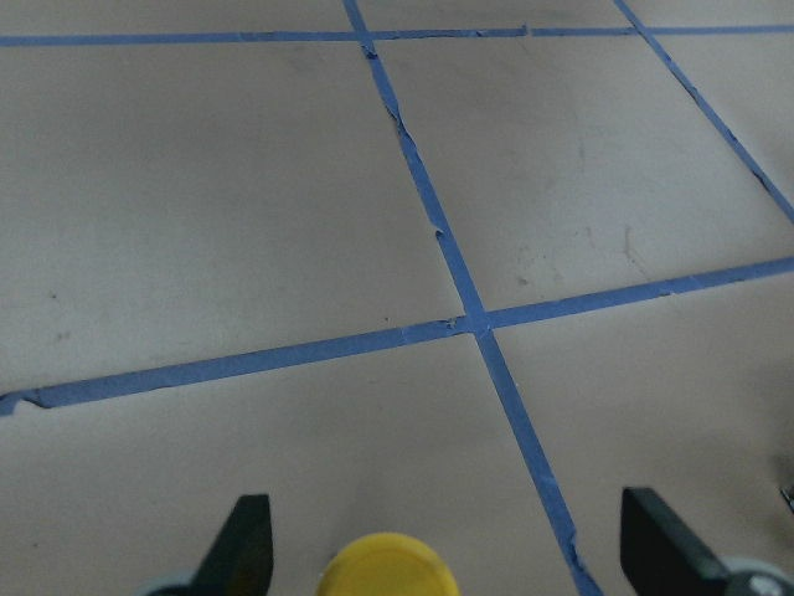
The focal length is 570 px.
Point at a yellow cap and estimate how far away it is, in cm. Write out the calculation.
Pixel: (381, 564)
Endpoints: (329, 564), (444, 564)
Apparent size = 444 - 329 = 115 px
True size: about 4.2 cm
Depth = focal length * true size / apparent size = 570 * 4.2 / 115 = 20.8 cm
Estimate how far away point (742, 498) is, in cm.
25.9
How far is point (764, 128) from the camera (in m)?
0.42
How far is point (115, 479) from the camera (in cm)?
22.3
